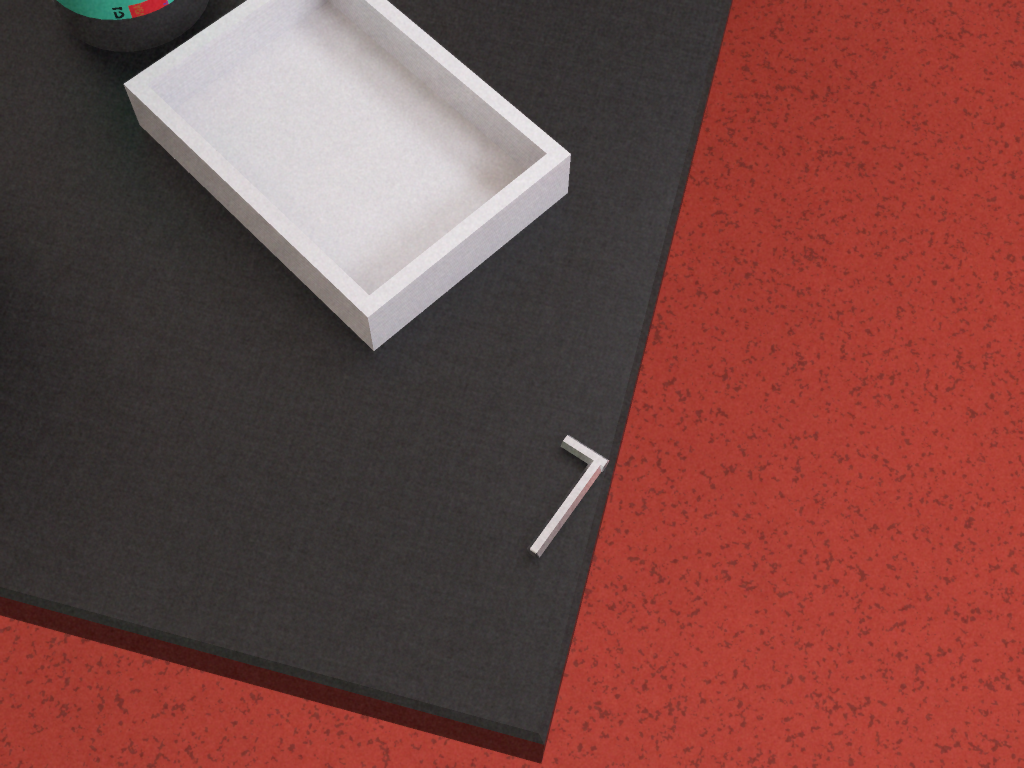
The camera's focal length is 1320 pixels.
Could you check if the tray located at x=351, y=150 is closer to the camera than 93 cm? Write 1 for yes and 0 for no.
1
Based on this photo, what's the distance between the hex key located at x=571, y=496 and the tray located at x=351, y=150? [cm] Digits only.
13.0
Please verify whether the lens is less than 80 cm from the hex key located at x=571, y=496. Write 1 for yes and 0 for no.
1
